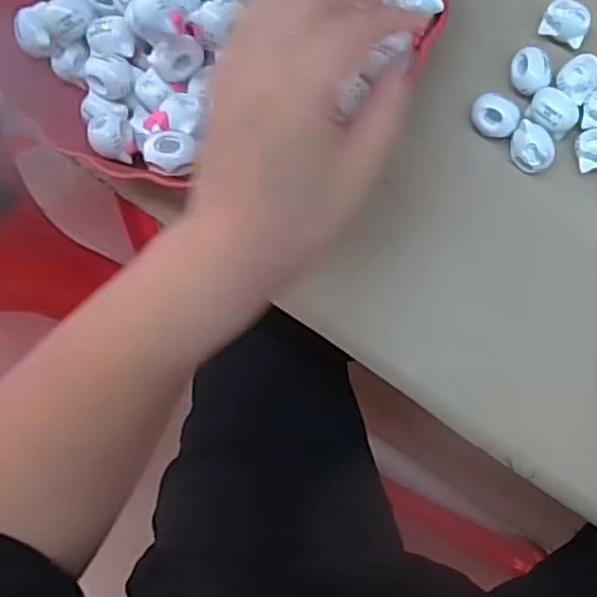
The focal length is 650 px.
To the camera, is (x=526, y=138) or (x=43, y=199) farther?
(x=43, y=199)

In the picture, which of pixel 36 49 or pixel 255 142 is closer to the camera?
pixel 255 142

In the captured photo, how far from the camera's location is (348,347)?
337 millimetres

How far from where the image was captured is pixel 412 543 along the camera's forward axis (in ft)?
2.692

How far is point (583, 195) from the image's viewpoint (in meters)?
0.324

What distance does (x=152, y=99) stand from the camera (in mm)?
345

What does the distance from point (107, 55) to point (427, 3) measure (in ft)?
0.548

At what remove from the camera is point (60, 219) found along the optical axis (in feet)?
2.566

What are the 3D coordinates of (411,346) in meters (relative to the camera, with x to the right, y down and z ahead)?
(0.061, 0.025, 0.339)

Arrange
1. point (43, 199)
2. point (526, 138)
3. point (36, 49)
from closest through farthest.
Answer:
1. point (526, 138)
2. point (36, 49)
3. point (43, 199)

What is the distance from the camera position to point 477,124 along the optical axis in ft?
1.090

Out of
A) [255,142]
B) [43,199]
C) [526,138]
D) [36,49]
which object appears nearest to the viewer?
[255,142]

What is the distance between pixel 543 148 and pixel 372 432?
71.8cm

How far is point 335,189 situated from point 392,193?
0.117 m

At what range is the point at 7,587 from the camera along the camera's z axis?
0.270 metres

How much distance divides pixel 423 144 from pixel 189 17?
132 millimetres

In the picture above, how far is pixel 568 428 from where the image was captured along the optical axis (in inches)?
12.16

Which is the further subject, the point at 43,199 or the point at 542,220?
the point at 43,199

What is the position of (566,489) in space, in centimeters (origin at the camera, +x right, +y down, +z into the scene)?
(13.2, 9.3, 30.6)

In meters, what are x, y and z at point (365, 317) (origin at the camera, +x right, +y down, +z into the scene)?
(0.037, 0.009, 0.342)

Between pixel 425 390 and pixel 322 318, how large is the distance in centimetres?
6.5

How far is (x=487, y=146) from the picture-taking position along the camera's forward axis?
337mm

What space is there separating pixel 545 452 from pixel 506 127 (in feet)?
0.549
